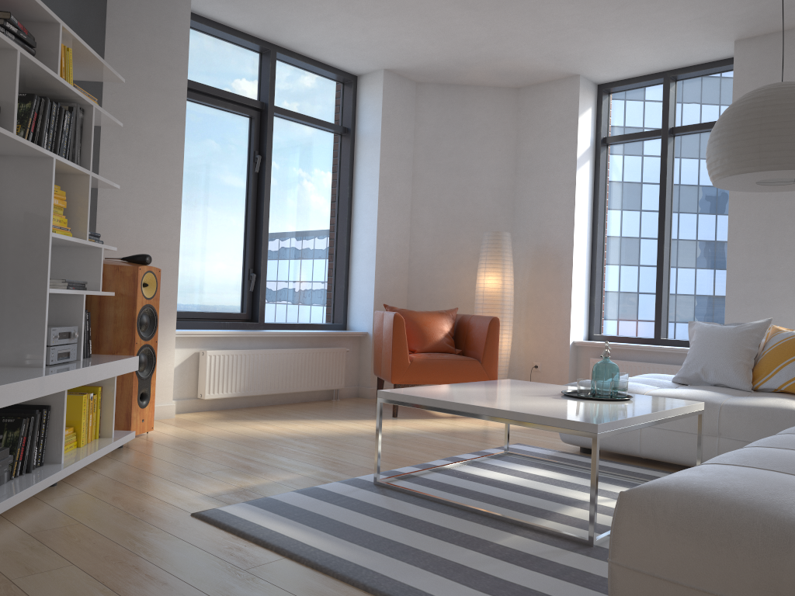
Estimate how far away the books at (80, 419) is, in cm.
349.0
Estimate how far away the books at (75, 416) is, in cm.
339.3
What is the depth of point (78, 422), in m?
3.417
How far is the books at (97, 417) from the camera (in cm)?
359.8
